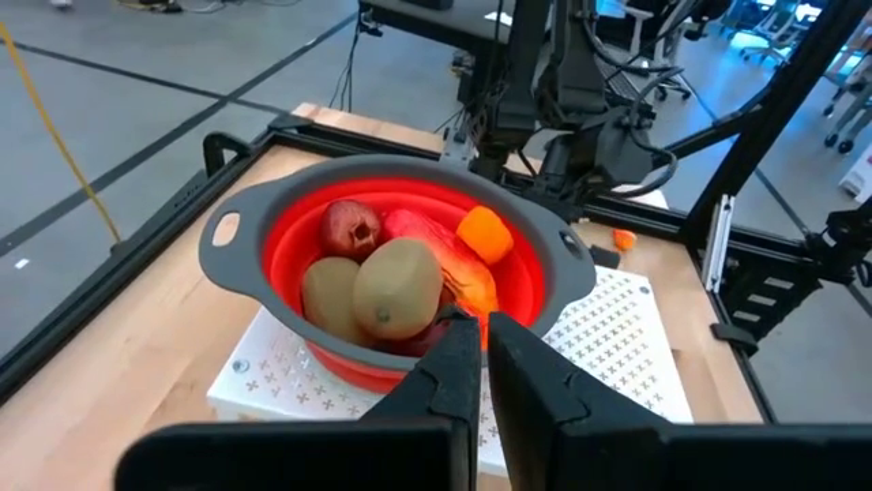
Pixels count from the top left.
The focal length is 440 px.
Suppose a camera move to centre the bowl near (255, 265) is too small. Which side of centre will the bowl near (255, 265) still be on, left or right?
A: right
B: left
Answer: B: left
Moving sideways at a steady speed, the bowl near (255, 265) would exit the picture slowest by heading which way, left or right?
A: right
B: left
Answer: A: right
